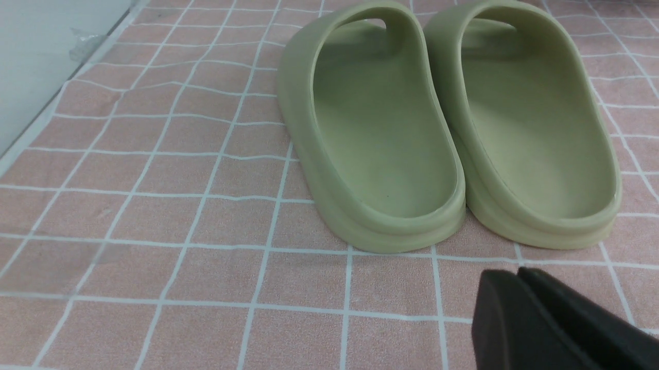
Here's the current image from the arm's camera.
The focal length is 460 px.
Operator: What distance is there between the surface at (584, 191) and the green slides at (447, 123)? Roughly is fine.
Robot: About 89 mm.
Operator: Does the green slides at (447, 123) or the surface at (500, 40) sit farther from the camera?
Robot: The surface at (500, 40).
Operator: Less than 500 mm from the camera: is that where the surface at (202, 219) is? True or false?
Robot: True.
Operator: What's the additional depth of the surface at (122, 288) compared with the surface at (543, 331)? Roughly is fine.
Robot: About 166 mm.
